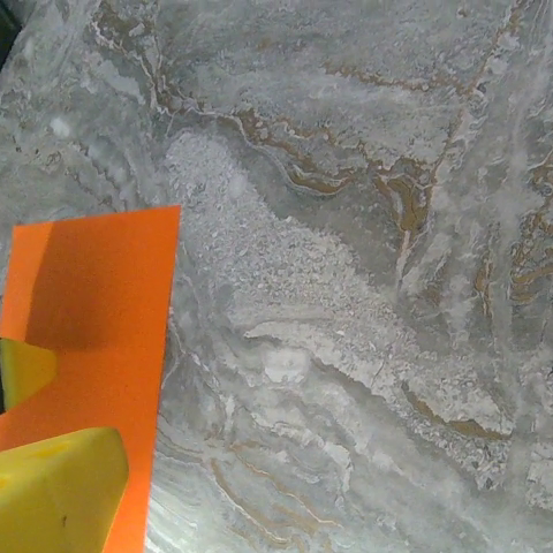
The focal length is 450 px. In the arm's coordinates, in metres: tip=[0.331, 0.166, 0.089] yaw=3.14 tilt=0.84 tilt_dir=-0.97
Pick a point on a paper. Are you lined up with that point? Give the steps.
Paper: at (89, 304)
Going straight down, the gripper lands at: (459, 418)
Error right in the picture ≈ -0.222 m
Error up in the picture ≈ 0.060 m
Picture right, in the arm's axes = (cos(yaw), sin(yaw)) = (cos(3.14), sin(3.14)) = (-1.000, 0.002)
Picture up, in the arm's axes = (-sin(yaw), cos(yaw)) = (-0.002, -1.000)
Move = error right × picture right + error up × picture up = -0.222 × (-1.000, 0.002) + 0.060 × (-0.002, -1.000) = (0.222, -0.060) m
Goal = tip + move = (0.331, 0.166) + (0.222, -0.060) = (0.553, 0.106) m
Distance to move = √(0.222² + (-0.060)²) = 0.230 m
Lined up (within 0.02 m)? 0.230 ≥ 0.02, so no
